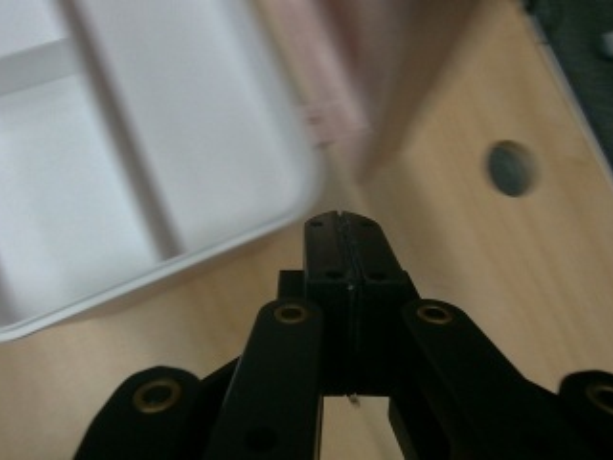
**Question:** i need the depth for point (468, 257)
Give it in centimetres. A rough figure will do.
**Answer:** 33

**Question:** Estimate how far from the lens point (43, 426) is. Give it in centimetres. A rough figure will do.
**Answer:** 26

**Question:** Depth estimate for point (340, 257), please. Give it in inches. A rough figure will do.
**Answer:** 4

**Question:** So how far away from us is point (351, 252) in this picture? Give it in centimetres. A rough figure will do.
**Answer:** 10

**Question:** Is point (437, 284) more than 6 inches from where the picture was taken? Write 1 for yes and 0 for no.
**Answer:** 1

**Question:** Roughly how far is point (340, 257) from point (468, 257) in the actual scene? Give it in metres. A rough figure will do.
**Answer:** 0.27

